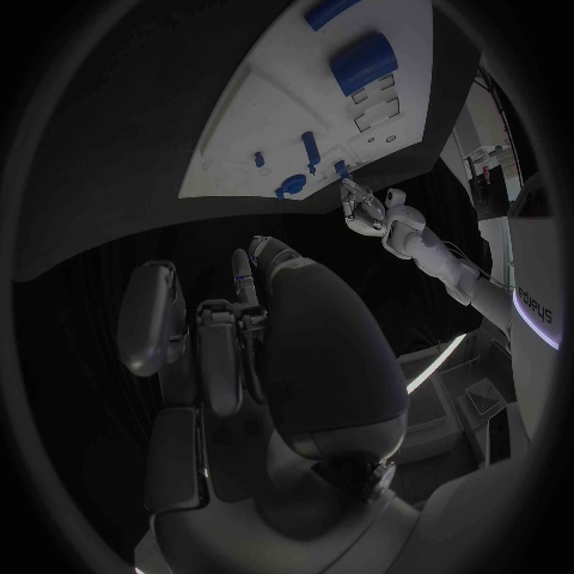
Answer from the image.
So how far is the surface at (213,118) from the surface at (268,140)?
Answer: 0.074 m
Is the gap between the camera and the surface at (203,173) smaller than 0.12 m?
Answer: no
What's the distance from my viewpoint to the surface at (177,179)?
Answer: 0.193 m
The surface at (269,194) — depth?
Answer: 0.370 m
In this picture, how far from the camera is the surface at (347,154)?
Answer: 0.276 m
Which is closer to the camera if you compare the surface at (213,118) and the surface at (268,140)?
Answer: the surface at (213,118)
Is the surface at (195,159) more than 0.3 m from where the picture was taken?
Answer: no
